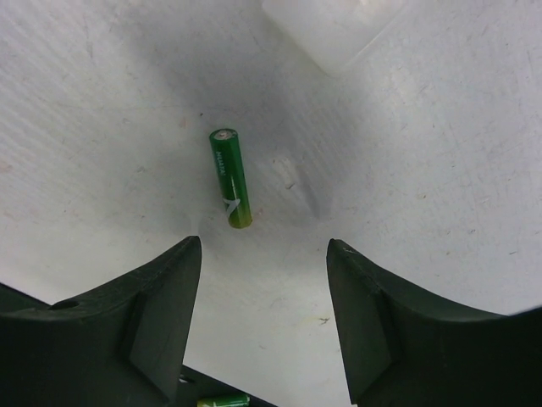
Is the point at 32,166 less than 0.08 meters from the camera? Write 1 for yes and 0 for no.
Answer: 0
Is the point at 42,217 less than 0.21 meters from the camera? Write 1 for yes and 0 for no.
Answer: 1
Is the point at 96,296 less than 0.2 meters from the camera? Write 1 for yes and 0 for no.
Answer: 1
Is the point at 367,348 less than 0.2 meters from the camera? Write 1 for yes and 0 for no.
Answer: 1
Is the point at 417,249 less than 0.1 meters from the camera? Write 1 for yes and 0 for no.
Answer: 0
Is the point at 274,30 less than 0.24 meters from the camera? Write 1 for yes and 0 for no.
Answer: 1
